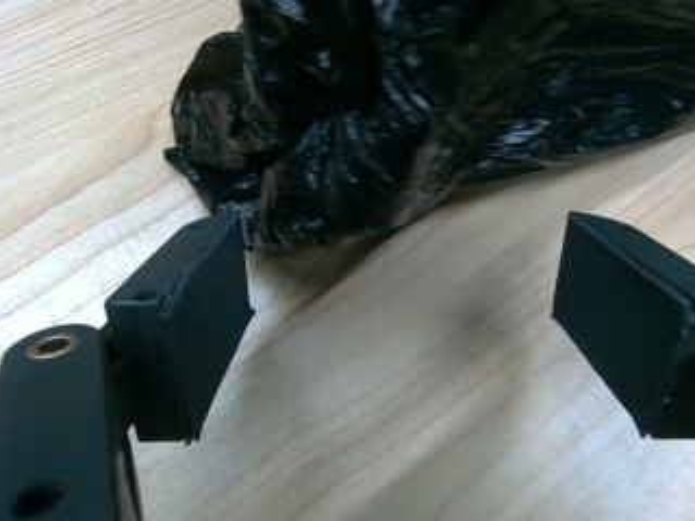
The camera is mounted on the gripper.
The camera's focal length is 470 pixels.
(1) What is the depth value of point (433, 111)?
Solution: approx. 73 millimetres
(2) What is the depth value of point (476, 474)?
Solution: approx. 98 millimetres
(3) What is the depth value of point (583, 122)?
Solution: approx. 132 millimetres
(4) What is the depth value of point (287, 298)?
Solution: approx. 117 millimetres
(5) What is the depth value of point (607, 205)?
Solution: approx. 129 millimetres
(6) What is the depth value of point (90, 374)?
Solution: approx. 64 millimetres
